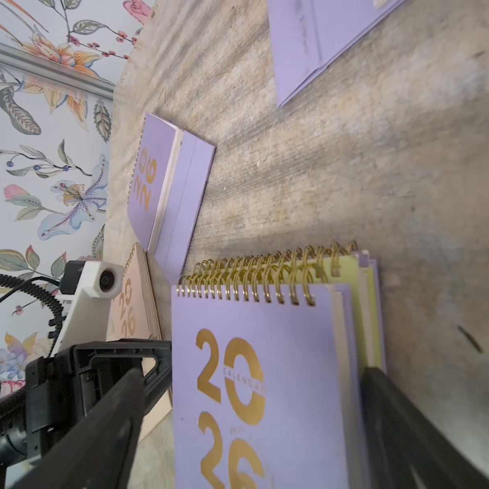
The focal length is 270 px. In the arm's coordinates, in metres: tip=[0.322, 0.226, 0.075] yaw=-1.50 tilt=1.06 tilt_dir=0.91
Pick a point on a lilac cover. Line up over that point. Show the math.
Lilac cover: pixel (157, 131)
Going straight down, the gripper lands at: (289, 379)
Gap right in the image ≈ -0.255 m
Gap up in the image ≈ 0.213 m
Image right, in the arm's axes = (cos(yaw), sin(yaw)) = (cos(-1.50), sin(-1.50)) = (0.071, -0.997)
Image up, in the arm's axes = (-sin(yaw), cos(yaw)) = (0.997, 0.071)
Move = gap right × image right + gap up × image up = -0.255 × (0.071, -0.997) + 0.213 × (0.997, 0.071) = (0.194, 0.269) m
New position = tip + move = (0.322, 0.226) + (0.194, 0.269) = (0.516, 0.495) m
Distance to move = √(0.194² + 0.269²) = 0.332 m
Lined up before the move (within 0.02 m)? 0.332 ≥ 0.02, so no
